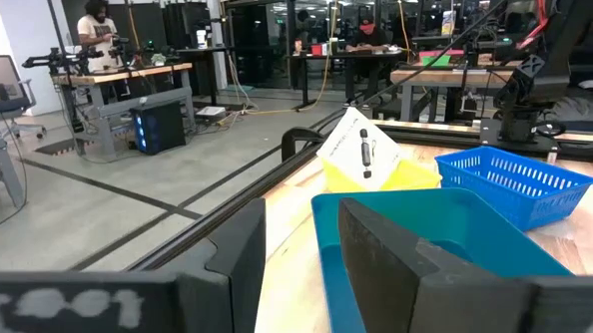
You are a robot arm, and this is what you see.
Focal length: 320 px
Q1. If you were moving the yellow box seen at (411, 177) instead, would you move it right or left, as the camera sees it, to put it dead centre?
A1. left

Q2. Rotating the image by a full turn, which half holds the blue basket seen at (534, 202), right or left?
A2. right

